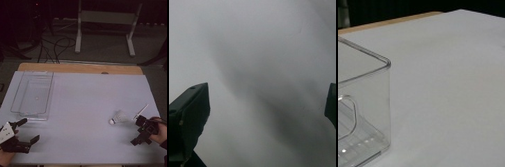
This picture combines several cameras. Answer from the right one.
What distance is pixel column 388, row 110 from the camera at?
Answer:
About 6.9 in.
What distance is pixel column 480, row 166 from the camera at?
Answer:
About 7.3 in.
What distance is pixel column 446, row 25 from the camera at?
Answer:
About 21.9 in.
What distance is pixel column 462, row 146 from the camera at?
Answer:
About 8.0 in.
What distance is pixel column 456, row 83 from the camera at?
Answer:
About 12.2 in.
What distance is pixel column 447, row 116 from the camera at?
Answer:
About 9.6 in.
